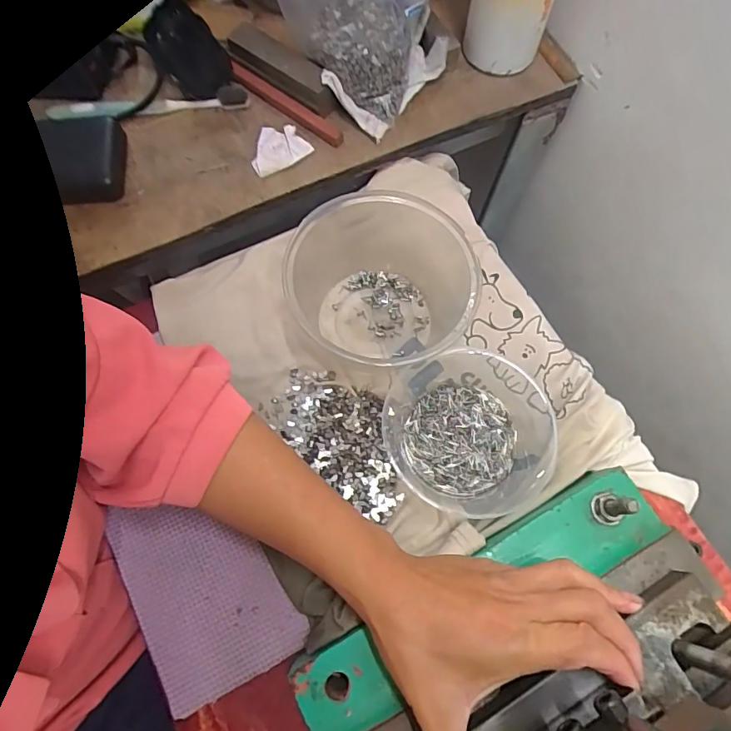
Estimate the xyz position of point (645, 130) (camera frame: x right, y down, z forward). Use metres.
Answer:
(0.287, -0.241, 0.494)

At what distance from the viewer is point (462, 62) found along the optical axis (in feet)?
1.584

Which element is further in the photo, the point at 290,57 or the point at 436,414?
the point at 290,57

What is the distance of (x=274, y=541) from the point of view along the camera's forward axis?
0.951 feet

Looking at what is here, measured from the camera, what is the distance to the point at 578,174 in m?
0.565

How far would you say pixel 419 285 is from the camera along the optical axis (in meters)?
0.436

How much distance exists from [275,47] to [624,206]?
43.2cm

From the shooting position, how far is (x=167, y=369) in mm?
298

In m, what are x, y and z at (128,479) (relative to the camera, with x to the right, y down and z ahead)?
(-0.147, 0.071, 0.298)

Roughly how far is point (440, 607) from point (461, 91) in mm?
441

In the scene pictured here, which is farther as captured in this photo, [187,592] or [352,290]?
[352,290]

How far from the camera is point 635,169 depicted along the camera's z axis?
539 millimetres

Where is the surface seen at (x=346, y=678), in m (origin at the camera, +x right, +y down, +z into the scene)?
(-0.011, 0.189, 0.291)

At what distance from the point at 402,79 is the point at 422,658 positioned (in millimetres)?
458

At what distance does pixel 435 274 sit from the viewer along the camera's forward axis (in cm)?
42.7

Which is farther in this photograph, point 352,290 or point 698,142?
point 698,142

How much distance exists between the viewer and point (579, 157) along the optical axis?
0.545 metres

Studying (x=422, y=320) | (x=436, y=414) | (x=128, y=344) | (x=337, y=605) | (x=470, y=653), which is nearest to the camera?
(x=470, y=653)

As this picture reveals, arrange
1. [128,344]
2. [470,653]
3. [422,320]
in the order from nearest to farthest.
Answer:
[470,653]
[128,344]
[422,320]

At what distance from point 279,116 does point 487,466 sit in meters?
0.366

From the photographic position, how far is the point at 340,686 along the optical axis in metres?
0.290

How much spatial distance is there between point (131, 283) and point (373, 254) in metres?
0.232

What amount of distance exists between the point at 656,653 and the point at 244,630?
0.853ft
